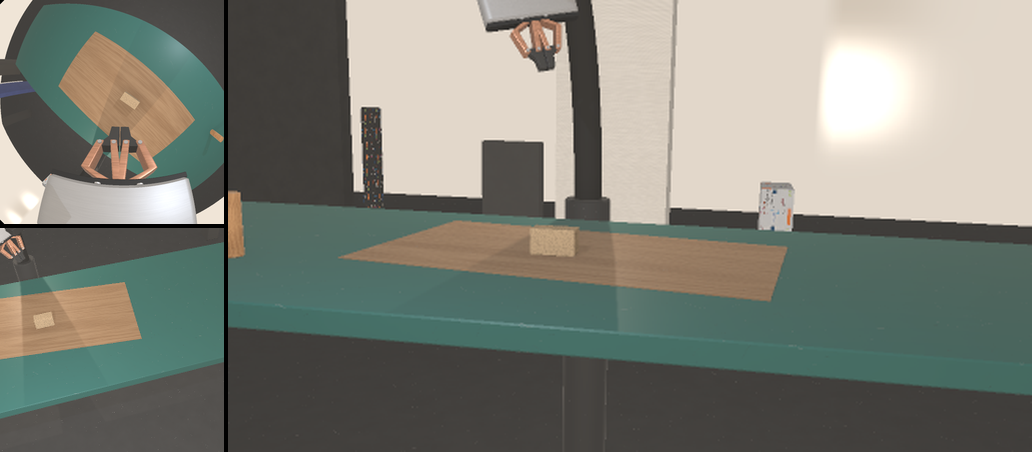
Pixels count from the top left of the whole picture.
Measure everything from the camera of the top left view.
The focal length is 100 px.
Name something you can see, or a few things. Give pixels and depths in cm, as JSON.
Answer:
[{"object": "cylinder", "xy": [216, 135], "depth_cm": 23.7}, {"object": "box", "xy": [129, 100], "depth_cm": 32.7}]

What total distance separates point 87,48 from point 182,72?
0.391 meters

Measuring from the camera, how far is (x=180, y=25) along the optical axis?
0.595m

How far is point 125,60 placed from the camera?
331mm

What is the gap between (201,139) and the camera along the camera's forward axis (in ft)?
1.015

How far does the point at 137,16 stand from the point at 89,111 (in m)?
1.149

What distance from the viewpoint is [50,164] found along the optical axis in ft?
5.810

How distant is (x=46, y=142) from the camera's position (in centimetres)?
155.9

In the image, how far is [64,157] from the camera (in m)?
1.504

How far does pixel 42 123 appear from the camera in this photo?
1.458 m

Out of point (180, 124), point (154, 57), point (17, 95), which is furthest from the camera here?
point (17, 95)

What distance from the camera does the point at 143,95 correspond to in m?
0.345

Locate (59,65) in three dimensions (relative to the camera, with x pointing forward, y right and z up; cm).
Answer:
(41.2, -26.2, 22.9)

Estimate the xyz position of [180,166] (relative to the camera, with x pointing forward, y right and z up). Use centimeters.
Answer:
(36.7, 34.3, -27.9)

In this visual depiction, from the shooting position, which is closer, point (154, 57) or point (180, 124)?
point (154, 57)

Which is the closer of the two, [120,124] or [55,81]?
[120,124]

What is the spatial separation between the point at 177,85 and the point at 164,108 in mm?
99

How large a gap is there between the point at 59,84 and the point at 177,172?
76.5 centimetres
